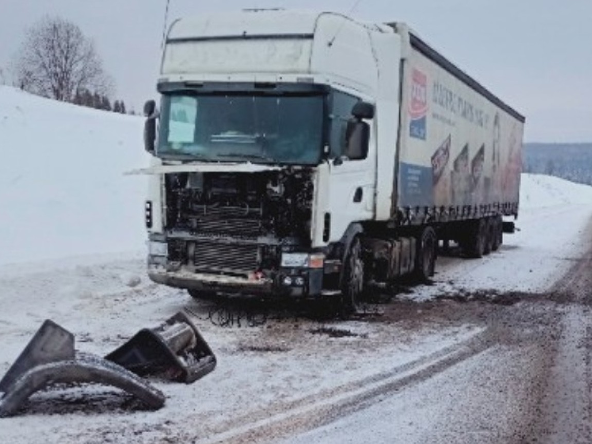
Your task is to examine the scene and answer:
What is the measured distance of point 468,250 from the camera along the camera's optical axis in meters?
18.4

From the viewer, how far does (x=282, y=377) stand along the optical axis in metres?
6.51

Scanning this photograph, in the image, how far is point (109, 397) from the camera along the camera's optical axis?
5.70m

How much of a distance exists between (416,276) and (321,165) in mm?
5400

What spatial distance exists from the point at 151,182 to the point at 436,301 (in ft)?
15.6

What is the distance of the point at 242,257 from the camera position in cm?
859

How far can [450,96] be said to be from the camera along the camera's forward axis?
13983mm

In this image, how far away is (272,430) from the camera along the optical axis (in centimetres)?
513

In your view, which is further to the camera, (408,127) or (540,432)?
(408,127)

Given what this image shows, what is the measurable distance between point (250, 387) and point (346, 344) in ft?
6.49

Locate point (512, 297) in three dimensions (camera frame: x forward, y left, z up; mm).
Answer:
(11845, -3387, -1180)

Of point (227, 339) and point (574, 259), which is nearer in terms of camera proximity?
point (227, 339)

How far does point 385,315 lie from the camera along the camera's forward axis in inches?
387

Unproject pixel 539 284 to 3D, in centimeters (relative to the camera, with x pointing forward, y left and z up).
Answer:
(1345, -432, -111)

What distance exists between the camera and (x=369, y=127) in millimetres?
8983

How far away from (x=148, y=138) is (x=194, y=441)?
537 centimetres

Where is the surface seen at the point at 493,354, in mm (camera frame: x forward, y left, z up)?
(7841, -2045, -1370)

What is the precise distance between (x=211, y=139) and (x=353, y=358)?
3176 mm

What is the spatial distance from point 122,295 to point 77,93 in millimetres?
43517

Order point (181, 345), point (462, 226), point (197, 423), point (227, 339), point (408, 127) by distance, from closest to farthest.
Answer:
point (197, 423) < point (181, 345) < point (227, 339) < point (408, 127) < point (462, 226)

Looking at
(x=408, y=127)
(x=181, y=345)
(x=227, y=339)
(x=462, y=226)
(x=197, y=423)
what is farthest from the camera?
(x=462, y=226)

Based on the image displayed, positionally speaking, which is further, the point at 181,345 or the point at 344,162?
the point at 344,162

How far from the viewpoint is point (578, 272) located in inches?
611
